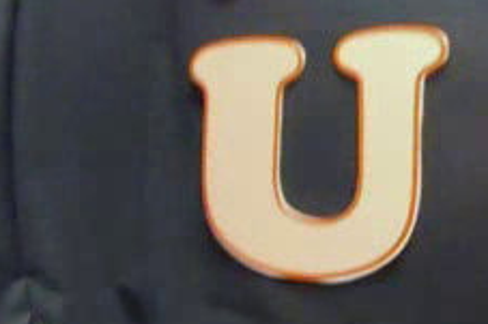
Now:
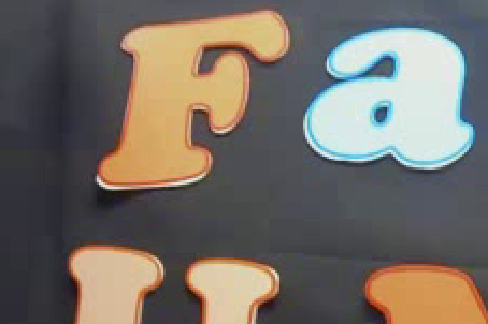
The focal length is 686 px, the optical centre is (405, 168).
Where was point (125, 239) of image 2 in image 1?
[256, 27]
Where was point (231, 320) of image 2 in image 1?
[394, 99]
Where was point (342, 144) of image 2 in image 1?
out of view
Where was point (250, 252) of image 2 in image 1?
[409, 16]
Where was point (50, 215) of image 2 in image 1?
[162, 23]
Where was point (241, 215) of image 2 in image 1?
out of view
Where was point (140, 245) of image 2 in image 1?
[275, 31]
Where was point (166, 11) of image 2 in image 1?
out of view
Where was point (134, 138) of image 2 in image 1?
out of view
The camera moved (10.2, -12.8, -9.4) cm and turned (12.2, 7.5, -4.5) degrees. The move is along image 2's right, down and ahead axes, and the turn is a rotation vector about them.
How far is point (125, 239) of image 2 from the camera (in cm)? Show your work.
In image 1: (256, 27)
Lens distortion: too large to triangulate
Depth by eye ≈ 78.7 cm
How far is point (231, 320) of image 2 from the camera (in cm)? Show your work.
In image 1: (394, 99)
Lens distortion: too large to triangulate
Depth by eye ≈ 73.9 cm
